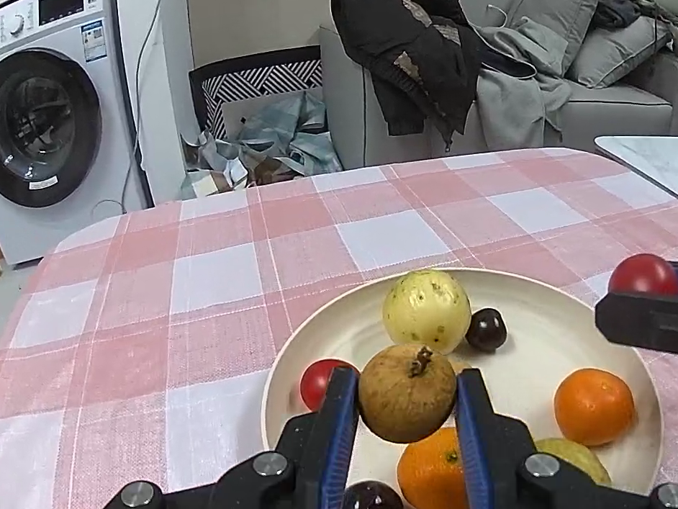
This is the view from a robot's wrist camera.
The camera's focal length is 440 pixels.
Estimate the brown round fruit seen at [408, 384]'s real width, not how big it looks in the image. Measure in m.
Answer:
0.025 m
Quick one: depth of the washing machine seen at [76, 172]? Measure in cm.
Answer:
97.9 cm
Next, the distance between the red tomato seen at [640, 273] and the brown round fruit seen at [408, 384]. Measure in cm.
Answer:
9.3 cm
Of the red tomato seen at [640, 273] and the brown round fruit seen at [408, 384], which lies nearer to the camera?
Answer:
the brown round fruit
